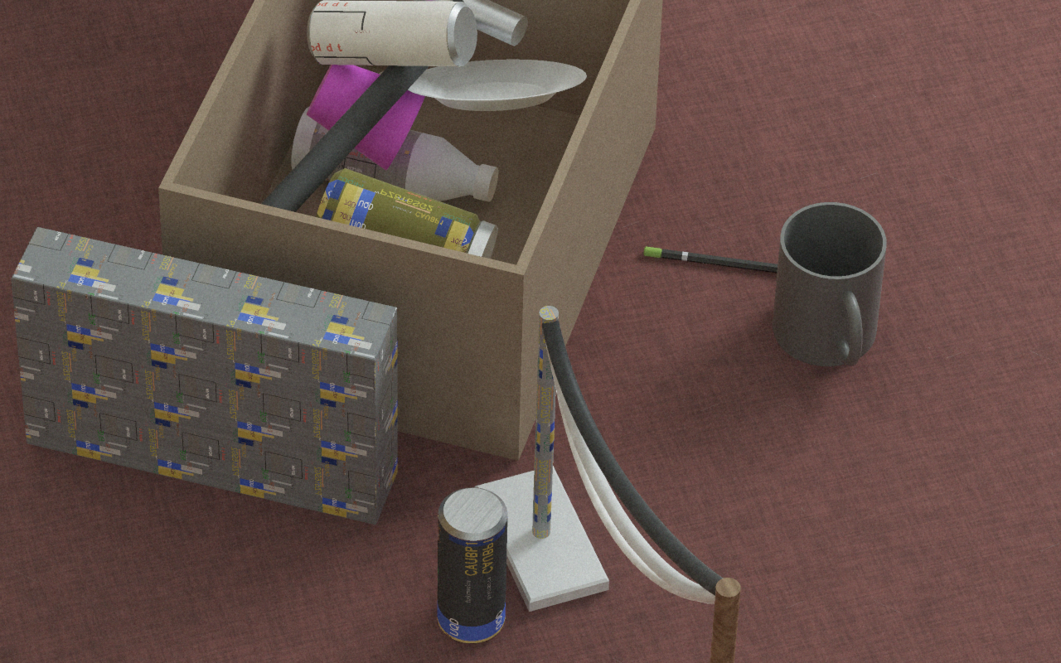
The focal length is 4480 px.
Find the distance between the plate at (497, 84) and the camera. [feet]
12.4 ft
How far away from the viewer does the pencil at (710, 259) sit (feet)?
12.4 ft
What depth would a depth sensor at the camera report for the box at (207, 375) (feet)?
11.5 ft
How far is the can at (392, 33) from where the picture was taken (feet)?
12.0 ft
Report the depth value at the surface at (776, 558). [feet]
11.7 ft
Estimate depth: the surface at (916, 565). [feet]
11.7 ft
